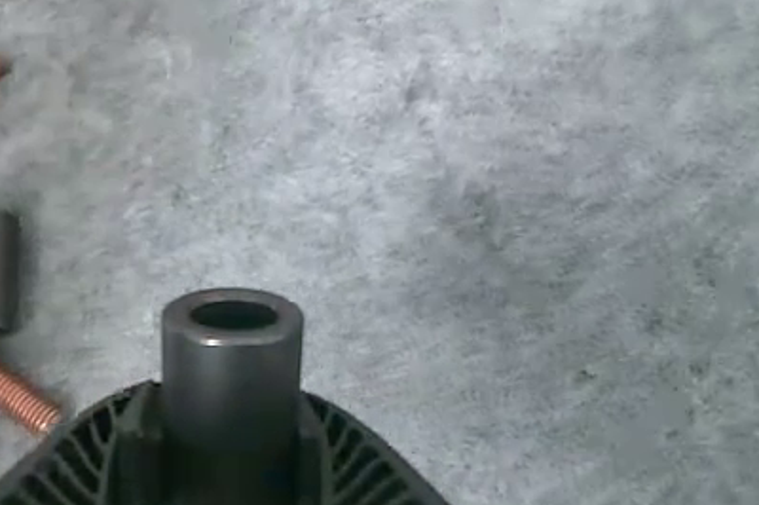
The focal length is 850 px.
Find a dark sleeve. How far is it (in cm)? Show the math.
Pixel: (230, 378)
Edges: (165, 430), (296, 433)
Span in pixels = sqrt((296 - 165)^2 + (433 - 430)^2) = 131 px
Actual span: about 1.8 cm
Depth = focal length * actual span / span in pixels = 850 * 1.8 / 131 = 11.7 cm
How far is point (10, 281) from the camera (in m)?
0.234
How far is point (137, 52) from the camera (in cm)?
25.5
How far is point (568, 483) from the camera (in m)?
0.196
